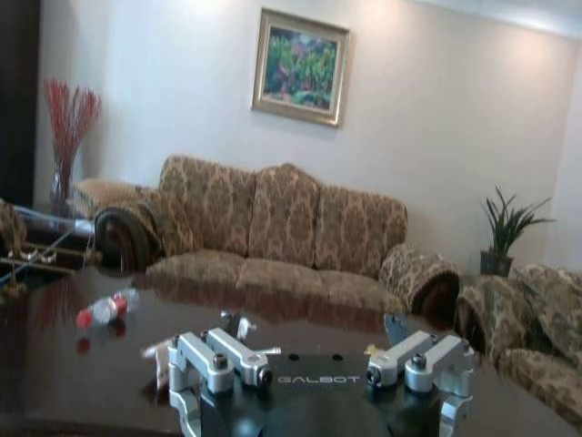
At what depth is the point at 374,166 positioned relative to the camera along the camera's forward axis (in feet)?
9.40

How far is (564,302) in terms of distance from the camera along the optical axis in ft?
4.91

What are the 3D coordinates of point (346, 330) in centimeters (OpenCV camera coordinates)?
(21.4, 33.0, 121.3)

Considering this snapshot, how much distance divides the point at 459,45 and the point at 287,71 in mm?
1687

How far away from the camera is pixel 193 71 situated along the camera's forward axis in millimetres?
2685

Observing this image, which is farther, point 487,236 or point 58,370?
point 487,236

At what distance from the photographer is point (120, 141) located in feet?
8.78

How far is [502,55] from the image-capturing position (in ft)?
9.47

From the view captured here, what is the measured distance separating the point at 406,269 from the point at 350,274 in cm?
45.3

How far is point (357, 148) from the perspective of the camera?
2.85 meters

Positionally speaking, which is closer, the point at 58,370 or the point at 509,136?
the point at 58,370

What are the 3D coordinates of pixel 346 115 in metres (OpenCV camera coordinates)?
(0.498, -0.770, 2.822)

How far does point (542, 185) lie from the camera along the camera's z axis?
9.794 feet

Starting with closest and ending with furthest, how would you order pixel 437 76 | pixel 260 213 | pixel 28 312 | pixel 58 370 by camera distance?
pixel 58 370 → pixel 28 312 → pixel 260 213 → pixel 437 76

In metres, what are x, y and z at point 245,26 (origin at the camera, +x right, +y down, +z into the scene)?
(-0.437, -1.339, 2.688)

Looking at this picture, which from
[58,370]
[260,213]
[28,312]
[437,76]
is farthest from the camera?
[437,76]

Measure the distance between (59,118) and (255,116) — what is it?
1609 millimetres

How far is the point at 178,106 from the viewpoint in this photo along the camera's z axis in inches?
106.19

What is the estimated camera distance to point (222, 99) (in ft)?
8.94

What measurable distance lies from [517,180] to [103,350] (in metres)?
3.58

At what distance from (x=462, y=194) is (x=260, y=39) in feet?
7.40

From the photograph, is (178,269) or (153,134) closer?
(178,269)

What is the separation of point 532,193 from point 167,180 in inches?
137.97
